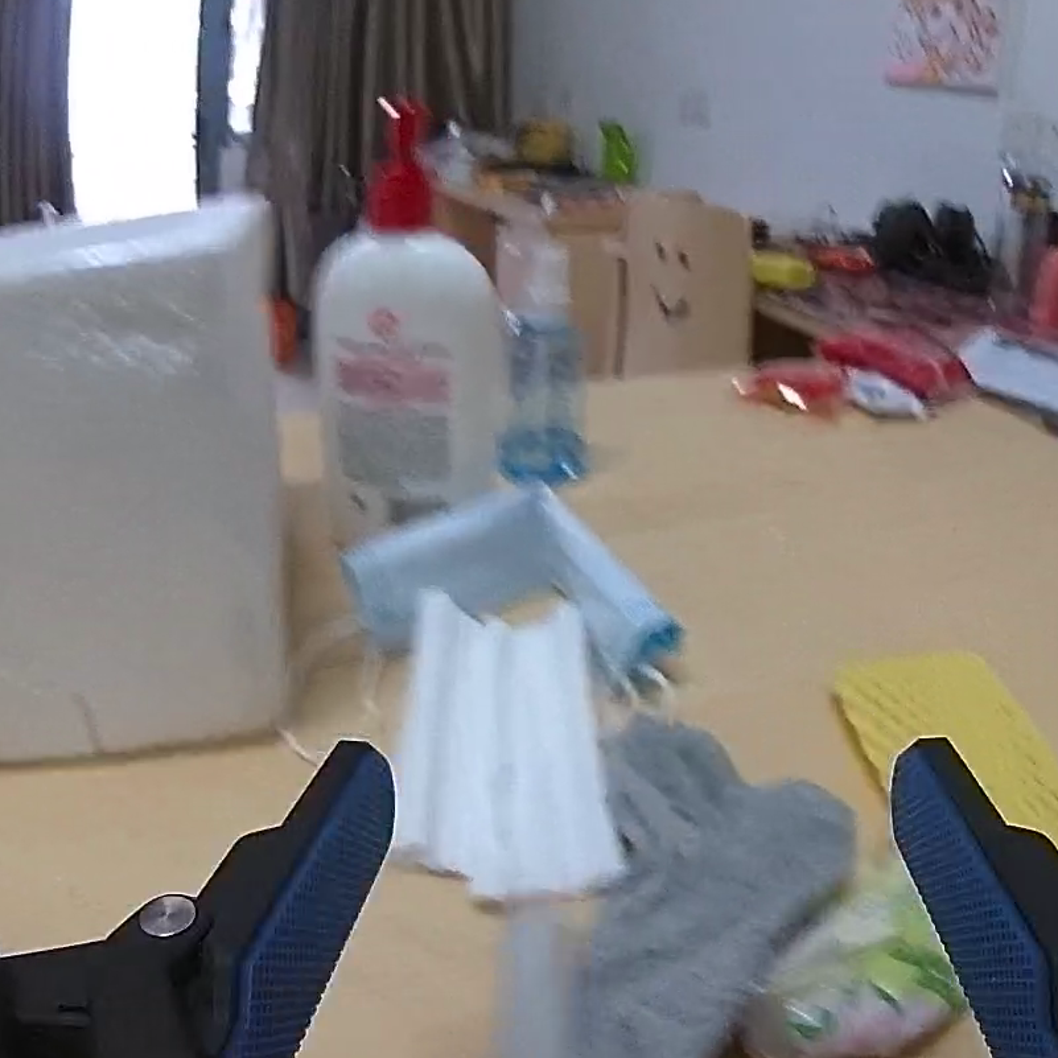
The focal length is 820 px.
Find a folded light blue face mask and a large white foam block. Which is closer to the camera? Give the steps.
Folded light blue face mask: at (503, 565), depth ≈ 30.5 cm
Large white foam block: at (28, 473), depth ≈ 16.6 cm
Comparison: 16.6 < 30.5
Closer: large white foam block
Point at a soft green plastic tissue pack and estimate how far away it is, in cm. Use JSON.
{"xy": [847, 975], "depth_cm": 15.6}
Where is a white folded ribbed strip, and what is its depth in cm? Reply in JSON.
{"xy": [503, 750], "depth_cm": 24.1}
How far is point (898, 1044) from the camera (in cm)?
14.9
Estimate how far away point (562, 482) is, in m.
0.435
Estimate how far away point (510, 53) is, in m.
3.136
